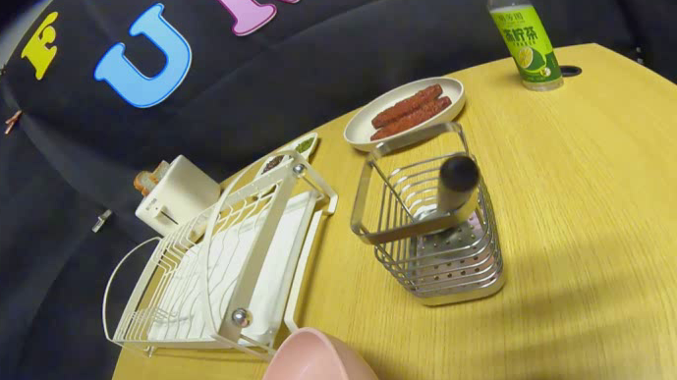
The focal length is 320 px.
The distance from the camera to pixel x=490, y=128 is 14.2 in.
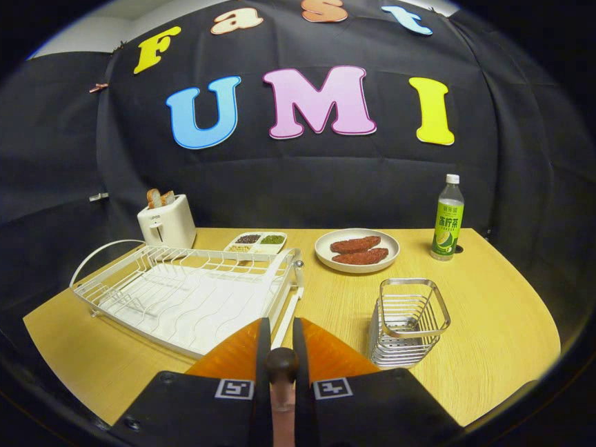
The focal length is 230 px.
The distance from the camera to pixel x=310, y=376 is 2.9 in.
